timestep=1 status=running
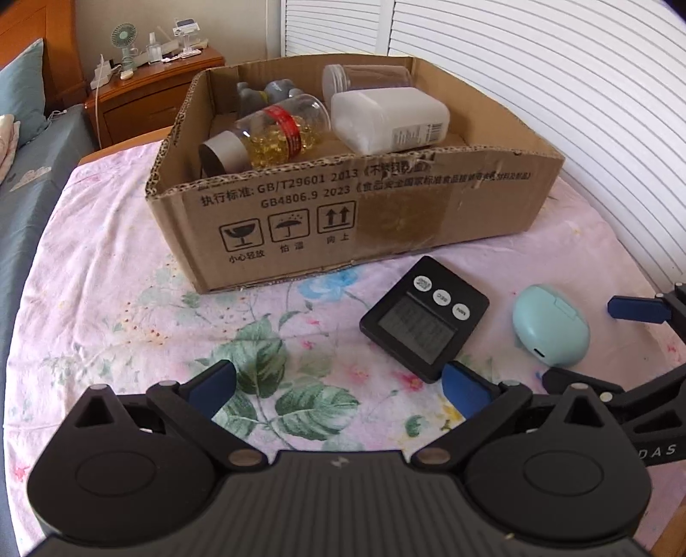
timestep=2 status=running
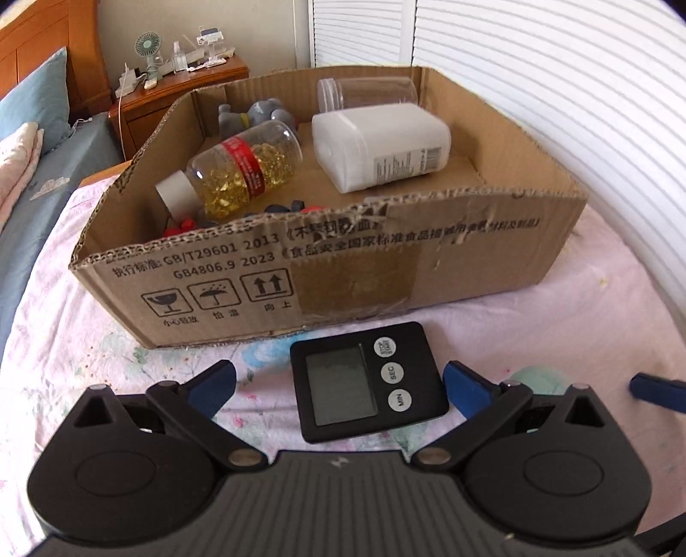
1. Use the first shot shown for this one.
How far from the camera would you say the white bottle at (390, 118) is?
Close to 0.213 m.
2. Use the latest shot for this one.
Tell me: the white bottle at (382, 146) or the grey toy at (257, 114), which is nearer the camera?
Looks like the white bottle.
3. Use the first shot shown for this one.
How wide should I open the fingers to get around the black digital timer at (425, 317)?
Around 0.051 m across.
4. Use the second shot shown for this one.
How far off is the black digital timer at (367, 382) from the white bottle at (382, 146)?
It's about 0.140 m.
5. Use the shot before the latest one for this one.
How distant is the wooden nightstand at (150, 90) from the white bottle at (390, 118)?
Approximately 0.929 m.
